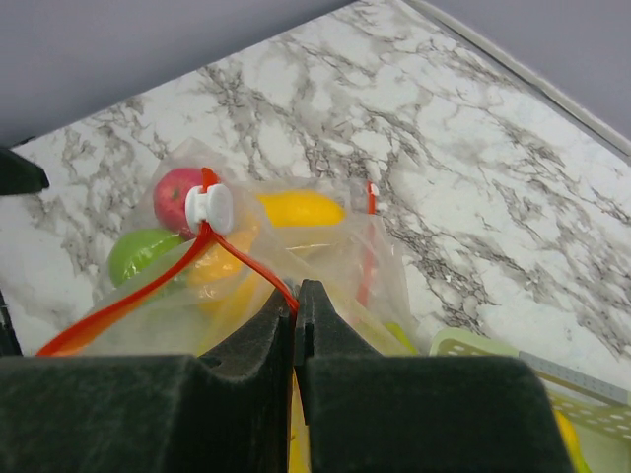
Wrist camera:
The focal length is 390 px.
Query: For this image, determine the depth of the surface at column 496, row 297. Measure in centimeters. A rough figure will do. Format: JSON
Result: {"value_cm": 41}
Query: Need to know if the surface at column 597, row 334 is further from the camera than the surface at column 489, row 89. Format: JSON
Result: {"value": false}
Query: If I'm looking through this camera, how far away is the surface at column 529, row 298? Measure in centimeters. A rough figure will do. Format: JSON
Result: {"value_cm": 41}
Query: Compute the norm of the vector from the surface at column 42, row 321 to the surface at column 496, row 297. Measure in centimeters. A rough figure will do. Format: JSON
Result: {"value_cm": 47}
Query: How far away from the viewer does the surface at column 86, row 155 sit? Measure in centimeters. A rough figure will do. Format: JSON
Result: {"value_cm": 49}
